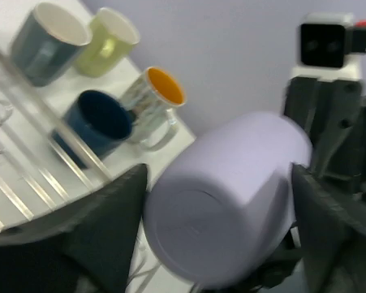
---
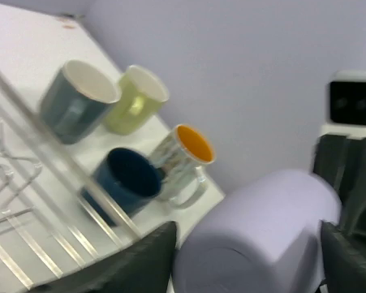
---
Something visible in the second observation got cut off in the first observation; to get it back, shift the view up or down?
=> up
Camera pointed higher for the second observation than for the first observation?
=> yes
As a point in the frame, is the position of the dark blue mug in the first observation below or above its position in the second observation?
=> above
